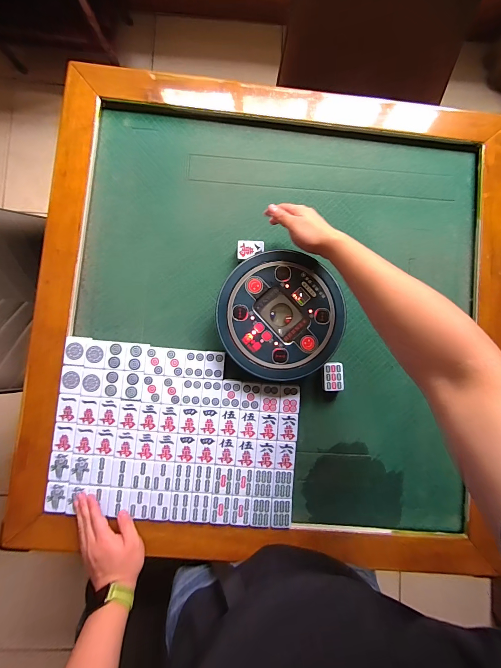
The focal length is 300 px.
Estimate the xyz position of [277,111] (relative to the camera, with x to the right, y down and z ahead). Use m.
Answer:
(0.056, -0.456, 0.585)

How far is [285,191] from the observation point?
59.3 centimetres

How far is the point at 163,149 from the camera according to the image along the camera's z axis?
594 mm

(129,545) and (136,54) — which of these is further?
(136,54)

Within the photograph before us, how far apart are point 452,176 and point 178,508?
85.7 centimetres

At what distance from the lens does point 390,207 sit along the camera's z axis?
58.6 cm

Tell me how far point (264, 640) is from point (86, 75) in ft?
2.950

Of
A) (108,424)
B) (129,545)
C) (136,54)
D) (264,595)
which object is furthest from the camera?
(136,54)

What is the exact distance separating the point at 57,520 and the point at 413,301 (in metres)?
0.730

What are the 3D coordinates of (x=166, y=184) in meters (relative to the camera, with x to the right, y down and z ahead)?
(-0.166, -0.303, 0.597)

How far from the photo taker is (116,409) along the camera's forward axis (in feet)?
1.902

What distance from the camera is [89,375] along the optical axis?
1.903ft

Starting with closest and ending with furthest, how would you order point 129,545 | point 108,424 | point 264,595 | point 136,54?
point 264,595 → point 129,545 → point 108,424 → point 136,54

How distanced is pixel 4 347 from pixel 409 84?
1149mm

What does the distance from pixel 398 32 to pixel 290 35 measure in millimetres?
250

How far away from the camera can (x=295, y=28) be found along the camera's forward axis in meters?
0.634

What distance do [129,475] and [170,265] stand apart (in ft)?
1.300

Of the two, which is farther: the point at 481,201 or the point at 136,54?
the point at 136,54

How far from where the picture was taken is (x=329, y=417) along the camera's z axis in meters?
0.597

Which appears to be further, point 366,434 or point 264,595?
point 366,434

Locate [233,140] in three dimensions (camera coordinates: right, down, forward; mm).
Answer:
(-34, -395, 591)

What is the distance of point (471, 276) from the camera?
58.7 cm

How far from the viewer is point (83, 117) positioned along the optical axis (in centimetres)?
57.2
